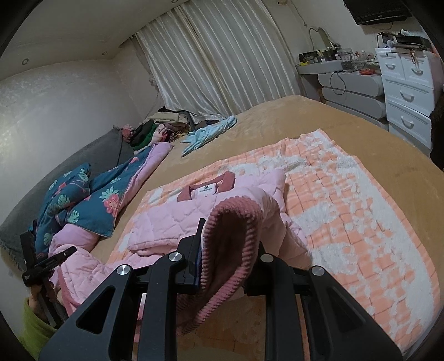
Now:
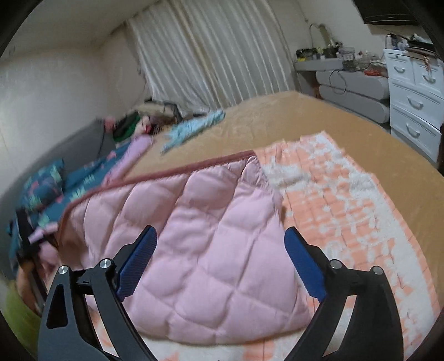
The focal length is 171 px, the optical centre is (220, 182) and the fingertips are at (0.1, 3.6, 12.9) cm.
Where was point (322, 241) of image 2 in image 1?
[315, 202]
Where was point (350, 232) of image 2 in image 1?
[336, 195]
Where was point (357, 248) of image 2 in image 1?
[341, 204]
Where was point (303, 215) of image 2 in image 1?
[301, 187]
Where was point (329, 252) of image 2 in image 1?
[320, 207]
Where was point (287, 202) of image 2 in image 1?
[289, 180]
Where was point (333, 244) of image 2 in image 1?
[323, 203]
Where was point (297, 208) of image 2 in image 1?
[297, 184]
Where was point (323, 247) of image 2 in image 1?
[315, 205]
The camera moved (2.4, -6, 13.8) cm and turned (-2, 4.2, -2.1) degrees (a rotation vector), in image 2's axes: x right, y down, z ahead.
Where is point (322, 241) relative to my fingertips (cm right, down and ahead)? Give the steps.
Same point in image 1: (315, 202)
Lens distortion: too large to triangulate
Estimated depth ≈ 24.3 cm
Right of the camera ≈ 17.7 cm
Down from the camera ≈ 10.3 cm
Offset = (right, down, depth) − fingertips = (17.7, 10.3, 24.3) − (0.1, 3.6, 12.9) = (17.6, 6.7, 11.4) cm
Between the fingers? no
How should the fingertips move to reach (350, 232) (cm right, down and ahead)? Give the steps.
Same point in image 1: (336, 195)
Lens distortion: too large to triangulate
Estimated depth ≈ 22.7 cm
Right of the camera ≈ 23.1 cm
Down from the camera ≈ 9.0 cm
Offset = (right, down, depth) − fingertips = (23.1, 9.0, 22.7) − (0.1, 3.6, 12.9) = (23.0, 5.4, 9.8) cm
Between the fingers? no
